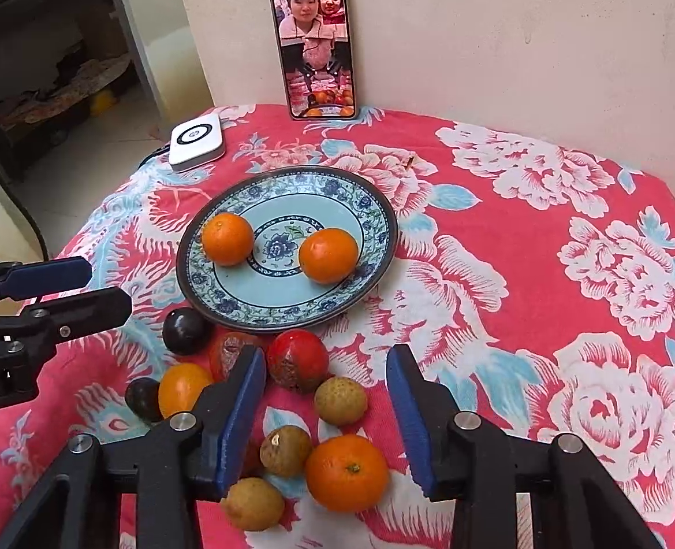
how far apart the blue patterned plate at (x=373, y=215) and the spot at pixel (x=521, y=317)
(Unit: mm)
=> 118 mm.
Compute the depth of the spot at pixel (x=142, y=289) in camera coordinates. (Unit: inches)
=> 9.0 in.
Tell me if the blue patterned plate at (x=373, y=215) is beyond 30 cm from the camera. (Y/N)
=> N.
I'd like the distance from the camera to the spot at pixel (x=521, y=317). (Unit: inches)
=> 7.3 in.
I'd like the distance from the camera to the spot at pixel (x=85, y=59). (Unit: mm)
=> 2236 mm.
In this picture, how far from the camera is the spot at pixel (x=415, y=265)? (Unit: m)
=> 0.221 m.
